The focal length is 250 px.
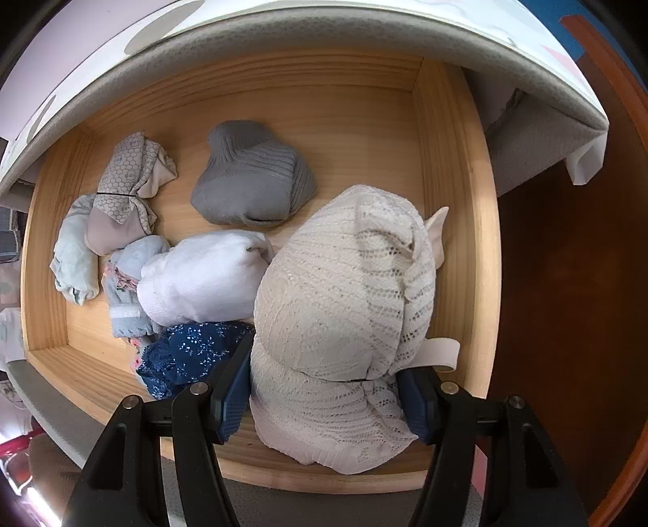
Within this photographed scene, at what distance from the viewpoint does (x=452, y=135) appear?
0.375 ft

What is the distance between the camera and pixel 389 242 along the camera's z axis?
7.3cm

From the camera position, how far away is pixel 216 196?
0.483 ft

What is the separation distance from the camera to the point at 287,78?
0.574ft

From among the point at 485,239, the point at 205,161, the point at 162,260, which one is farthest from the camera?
the point at 205,161

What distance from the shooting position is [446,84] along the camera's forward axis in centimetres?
10.8

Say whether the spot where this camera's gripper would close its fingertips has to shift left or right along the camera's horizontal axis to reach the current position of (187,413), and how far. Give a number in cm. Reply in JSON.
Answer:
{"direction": "left", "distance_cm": 4.2}

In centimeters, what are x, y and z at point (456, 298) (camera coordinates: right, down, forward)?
(7.2, 1.4, 11.8)

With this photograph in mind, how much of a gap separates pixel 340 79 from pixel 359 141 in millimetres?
69

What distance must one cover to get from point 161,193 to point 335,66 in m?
0.195

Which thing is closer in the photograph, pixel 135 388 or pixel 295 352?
pixel 295 352

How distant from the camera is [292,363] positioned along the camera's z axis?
8.3 cm

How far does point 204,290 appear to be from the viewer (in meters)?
0.129

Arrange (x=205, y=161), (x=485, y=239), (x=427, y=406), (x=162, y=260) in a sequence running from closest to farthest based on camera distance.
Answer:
1. (x=427, y=406)
2. (x=485, y=239)
3. (x=162, y=260)
4. (x=205, y=161)

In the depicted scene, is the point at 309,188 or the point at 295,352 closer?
the point at 295,352

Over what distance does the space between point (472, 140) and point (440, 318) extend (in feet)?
0.341

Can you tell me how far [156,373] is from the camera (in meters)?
0.132

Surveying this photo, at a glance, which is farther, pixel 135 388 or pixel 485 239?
pixel 135 388

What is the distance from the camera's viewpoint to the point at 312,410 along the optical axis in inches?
3.29

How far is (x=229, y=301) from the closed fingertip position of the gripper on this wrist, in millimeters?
57

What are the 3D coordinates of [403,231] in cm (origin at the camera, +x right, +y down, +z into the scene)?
(2.5, -1.2, 7.2)

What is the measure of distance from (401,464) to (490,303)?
0.099 meters

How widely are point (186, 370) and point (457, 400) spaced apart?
14.4 centimetres

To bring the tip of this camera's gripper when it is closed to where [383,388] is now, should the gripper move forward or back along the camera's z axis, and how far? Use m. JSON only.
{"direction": "back", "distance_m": 0.046}

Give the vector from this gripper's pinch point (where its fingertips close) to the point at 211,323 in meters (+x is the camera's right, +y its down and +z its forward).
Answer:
(-0.072, -0.003, 0.017)

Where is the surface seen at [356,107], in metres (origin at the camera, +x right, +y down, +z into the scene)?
(0.031, -0.145, 0.182)

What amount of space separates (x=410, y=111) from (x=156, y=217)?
246mm
